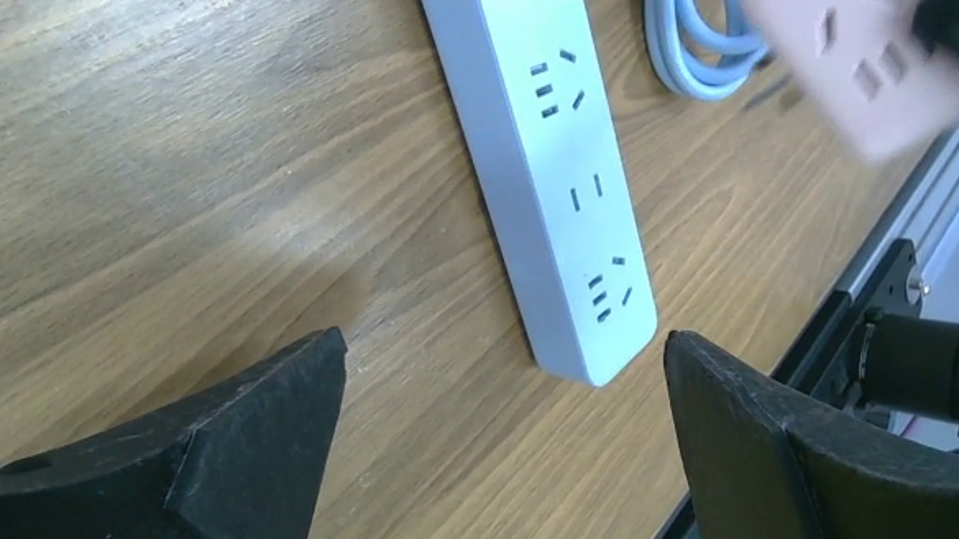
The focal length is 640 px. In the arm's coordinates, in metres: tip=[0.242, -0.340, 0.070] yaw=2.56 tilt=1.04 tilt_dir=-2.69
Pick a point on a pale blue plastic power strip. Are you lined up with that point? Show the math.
Pale blue plastic power strip: pixel (565, 150)
Where the gripper would land if it went straight down: (382, 317)
Offset right in the image ≈ 0.047 m
Offset up in the image ≈ 0.051 m
Image right, in the arm's axes = (cos(yaw), sin(yaw)) = (cos(2.56), sin(2.56)) = (-0.836, 0.549)
Image up, in the arm's axes = (-sin(yaw), cos(yaw)) = (-0.549, -0.836)
Move = offset right · image right + offset up · image up = 0.047 · (-0.836, 0.549) + 0.051 · (-0.549, -0.836) = (-0.067, -0.017) m
Goal = tip + move = (0.242, -0.340) + (-0.067, -0.017) = (0.175, -0.357) m
Length of the move = √((-0.067)² + (-0.017)²) = 0.069 m
Lined up (within 0.02 m)? 0.069 ≥ 0.02, so no
